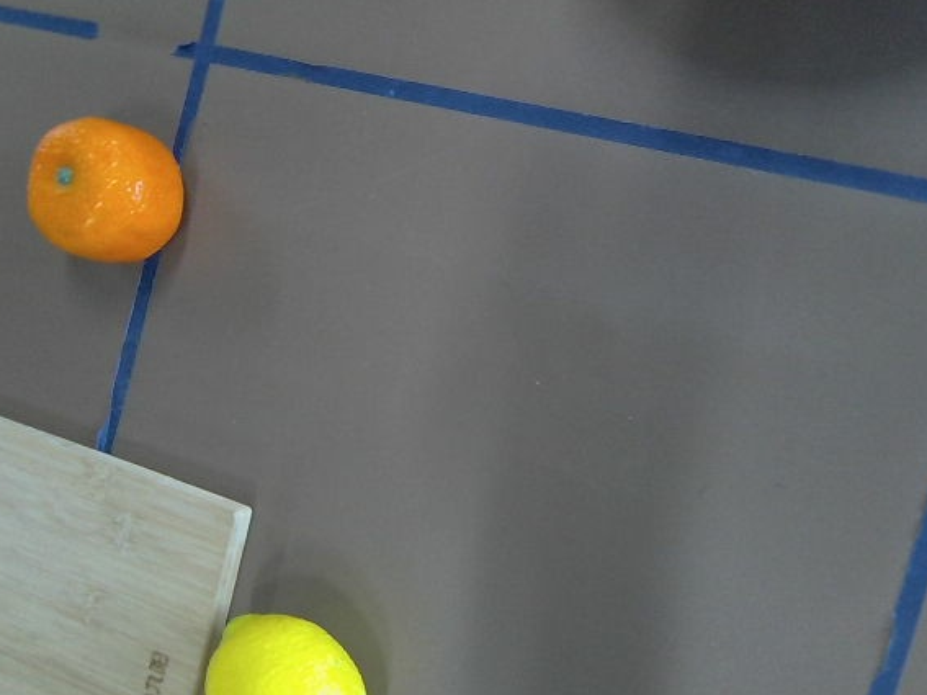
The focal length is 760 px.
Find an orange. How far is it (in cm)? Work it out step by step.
Position in the image: (107, 188)
Edges: (92, 260), (120, 123)
Span in the image = √((120 - 92)² + (260 - 123)²) = 140 px
True span ≈ 7.0 cm
Distance = focal length · true span / span in the image = 760 · 7.0 / 140 = 38.0 cm
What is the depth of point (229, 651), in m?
0.358
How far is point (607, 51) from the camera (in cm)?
35.8
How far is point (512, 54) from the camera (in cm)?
36.9
